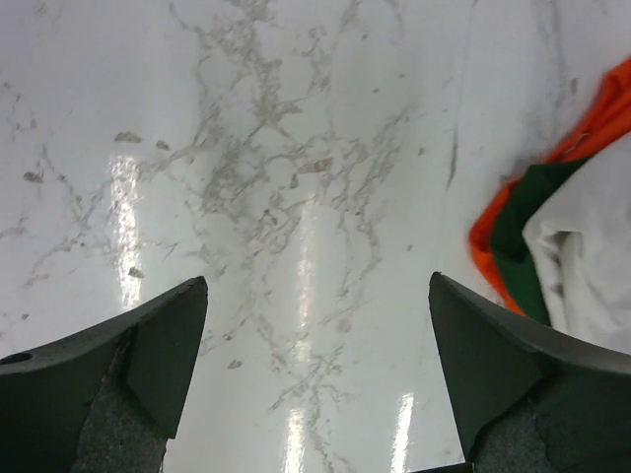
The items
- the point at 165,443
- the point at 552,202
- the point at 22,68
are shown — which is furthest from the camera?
the point at 552,202

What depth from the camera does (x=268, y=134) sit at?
27.1 centimetres

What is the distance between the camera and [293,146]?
277mm

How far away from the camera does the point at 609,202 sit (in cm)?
29.3

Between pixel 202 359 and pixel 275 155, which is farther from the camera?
pixel 202 359

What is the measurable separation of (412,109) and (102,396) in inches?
10.96

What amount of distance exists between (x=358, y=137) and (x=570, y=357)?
0.238 m

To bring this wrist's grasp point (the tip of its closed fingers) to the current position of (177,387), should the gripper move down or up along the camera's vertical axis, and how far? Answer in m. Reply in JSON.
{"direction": "down", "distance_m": 0.028}

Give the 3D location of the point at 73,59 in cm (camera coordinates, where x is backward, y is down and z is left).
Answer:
(-22.9, -10.7, 14.8)

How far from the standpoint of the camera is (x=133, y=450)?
0.091 m

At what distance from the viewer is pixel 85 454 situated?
2.92 inches

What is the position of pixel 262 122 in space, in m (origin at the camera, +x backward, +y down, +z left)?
(-0.268, -0.080, 0.040)

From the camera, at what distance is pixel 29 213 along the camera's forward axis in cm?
24.2

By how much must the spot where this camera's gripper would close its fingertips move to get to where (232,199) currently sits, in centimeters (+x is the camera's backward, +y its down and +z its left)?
(-12.5, -4.6, 6.1)

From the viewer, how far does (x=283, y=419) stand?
1.088 ft

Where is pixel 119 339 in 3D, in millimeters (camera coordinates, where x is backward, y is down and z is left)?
(-86, 23, 45)

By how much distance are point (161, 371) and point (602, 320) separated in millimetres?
364

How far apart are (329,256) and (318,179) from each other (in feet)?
0.201

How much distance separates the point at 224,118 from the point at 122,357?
0.674 feet

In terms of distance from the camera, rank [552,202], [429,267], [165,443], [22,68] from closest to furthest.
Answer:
[165,443] → [22,68] → [552,202] → [429,267]

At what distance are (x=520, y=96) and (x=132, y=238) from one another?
0.322m

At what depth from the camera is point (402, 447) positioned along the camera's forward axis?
37.8 centimetres

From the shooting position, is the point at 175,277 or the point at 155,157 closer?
the point at 155,157

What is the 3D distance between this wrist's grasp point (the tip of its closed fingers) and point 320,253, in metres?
0.154

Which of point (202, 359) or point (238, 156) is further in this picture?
point (202, 359)

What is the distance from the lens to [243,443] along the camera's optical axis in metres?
0.327

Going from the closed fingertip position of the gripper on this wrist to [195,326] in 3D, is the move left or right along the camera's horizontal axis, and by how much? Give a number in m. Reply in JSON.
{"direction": "left", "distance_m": 0.042}
